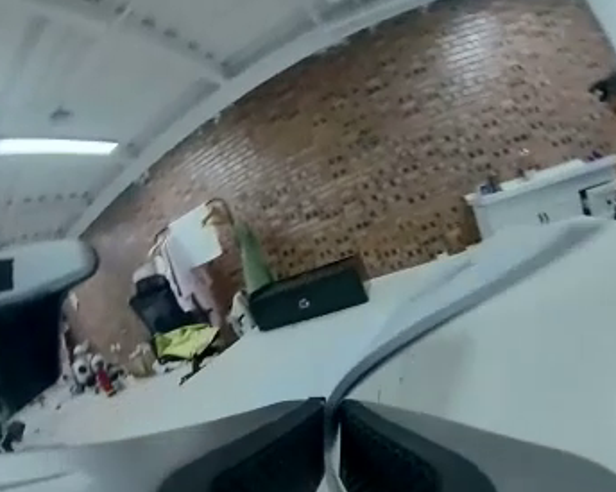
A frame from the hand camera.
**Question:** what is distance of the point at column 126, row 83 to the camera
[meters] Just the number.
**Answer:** 2.102

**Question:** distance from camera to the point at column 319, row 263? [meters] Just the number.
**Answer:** 2.444

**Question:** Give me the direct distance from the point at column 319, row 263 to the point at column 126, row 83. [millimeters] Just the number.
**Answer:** 2479

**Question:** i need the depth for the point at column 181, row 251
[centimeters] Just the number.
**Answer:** 247.1

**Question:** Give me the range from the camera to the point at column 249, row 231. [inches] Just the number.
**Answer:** 89.8

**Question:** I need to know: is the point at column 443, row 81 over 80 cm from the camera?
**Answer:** yes

